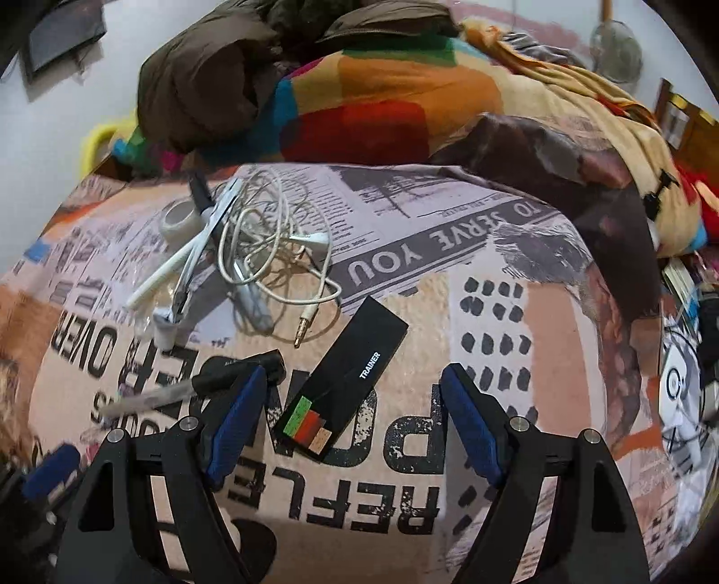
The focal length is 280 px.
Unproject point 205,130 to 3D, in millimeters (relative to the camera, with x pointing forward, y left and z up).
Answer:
(225, 155, 177)

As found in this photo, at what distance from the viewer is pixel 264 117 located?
0.880 ft

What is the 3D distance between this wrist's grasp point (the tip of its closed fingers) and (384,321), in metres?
0.03

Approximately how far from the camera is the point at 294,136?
0.28 meters

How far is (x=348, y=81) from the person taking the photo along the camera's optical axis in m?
0.24

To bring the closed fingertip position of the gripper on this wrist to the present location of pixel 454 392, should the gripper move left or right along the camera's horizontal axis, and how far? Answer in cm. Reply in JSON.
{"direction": "right", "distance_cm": 3.9}

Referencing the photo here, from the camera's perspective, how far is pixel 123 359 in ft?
0.43

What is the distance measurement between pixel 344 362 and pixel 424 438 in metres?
0.05

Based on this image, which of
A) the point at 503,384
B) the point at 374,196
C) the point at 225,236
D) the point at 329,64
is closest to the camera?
the point at 503,384

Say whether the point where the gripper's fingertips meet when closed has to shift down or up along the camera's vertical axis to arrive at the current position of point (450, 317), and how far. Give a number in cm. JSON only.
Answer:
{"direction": "up", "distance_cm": 2.6}

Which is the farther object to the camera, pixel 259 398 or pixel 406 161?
pixel 406 161

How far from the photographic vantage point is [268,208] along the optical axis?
0.625ft

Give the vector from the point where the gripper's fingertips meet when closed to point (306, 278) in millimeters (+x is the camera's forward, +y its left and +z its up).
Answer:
(24, 26, 47)

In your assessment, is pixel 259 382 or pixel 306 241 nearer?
pixel 259 382

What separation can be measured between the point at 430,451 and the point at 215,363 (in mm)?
112

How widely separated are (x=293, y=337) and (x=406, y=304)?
0.06 metres

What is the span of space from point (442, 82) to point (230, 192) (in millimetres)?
271

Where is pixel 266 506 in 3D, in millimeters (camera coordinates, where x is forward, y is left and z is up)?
(91, 37, -90)

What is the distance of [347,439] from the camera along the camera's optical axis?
4.21 inches

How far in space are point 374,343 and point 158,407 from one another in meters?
0.12

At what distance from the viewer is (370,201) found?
0.612ft

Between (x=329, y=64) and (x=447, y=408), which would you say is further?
(x=329, y=64)

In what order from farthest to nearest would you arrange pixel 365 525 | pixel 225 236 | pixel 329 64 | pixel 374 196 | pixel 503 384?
pixel 329 64, pixel 374 196, pixel 225 236, pixel 503 384, pixel 365 525

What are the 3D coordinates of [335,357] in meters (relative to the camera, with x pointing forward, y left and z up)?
(0.122, 0.007, -0.027)

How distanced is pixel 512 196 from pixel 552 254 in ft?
0.20

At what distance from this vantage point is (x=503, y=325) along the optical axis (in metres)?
0.13

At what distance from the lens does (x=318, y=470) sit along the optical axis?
0.328ft
